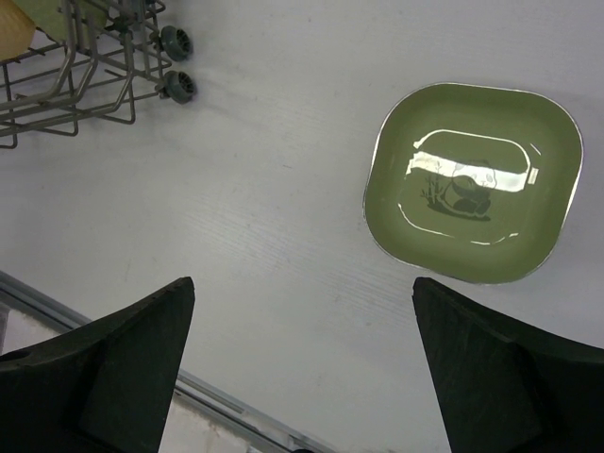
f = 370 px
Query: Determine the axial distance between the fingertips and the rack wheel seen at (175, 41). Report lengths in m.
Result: 0.326 m from the fingertips.
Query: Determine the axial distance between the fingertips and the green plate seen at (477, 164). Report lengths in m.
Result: 0.161 m from the fingertips.
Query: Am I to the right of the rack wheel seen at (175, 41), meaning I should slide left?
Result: yes
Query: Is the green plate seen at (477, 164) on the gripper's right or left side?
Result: Right, as far as I can tell.
